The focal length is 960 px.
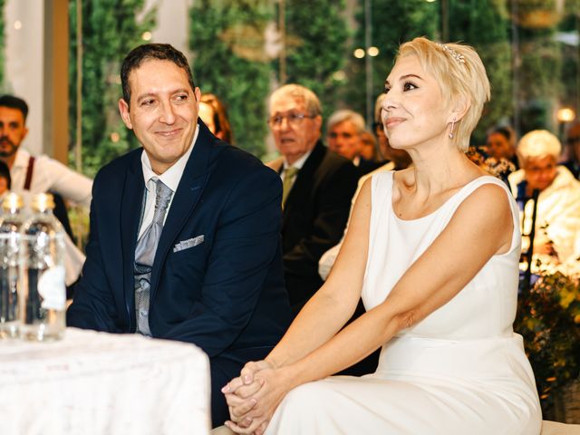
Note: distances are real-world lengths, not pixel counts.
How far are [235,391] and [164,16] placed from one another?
314 inches

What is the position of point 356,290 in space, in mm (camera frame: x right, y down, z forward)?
(207, 227, 2982)

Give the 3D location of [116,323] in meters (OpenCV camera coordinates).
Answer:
(-0.55, 0.34, 3.04)

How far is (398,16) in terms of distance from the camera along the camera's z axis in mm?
11250

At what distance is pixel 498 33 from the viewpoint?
38.5 ft

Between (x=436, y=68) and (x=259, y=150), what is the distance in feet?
25.2

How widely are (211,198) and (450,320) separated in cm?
81

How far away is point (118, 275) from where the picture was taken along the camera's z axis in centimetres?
295

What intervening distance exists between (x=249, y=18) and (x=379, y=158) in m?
2.40

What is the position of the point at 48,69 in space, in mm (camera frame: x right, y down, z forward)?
(-2217, -1360, 8797)

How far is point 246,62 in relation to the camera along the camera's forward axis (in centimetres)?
1055

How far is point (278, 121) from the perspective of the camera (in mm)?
6051

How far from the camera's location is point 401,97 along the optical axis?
2895 millimetres

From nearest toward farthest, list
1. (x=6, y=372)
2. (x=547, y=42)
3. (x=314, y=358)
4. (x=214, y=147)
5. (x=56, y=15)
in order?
(x=6, y=372) → (x=314, y=358) → (x=214, y=147) → (x=56, y=15) → (x=547, y=42)

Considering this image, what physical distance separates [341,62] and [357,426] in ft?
29.1

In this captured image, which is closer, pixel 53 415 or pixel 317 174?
pixel 53 415

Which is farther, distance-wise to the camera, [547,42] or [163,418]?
[547,42]

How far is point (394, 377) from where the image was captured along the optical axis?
283cm

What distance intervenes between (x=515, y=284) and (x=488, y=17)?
9.39m

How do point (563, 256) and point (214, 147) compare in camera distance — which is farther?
point (563, 256)

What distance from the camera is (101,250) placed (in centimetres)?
304

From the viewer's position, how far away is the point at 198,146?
10.1 ft

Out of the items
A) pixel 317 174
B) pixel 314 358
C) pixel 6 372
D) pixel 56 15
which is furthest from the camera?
pixel 56 15
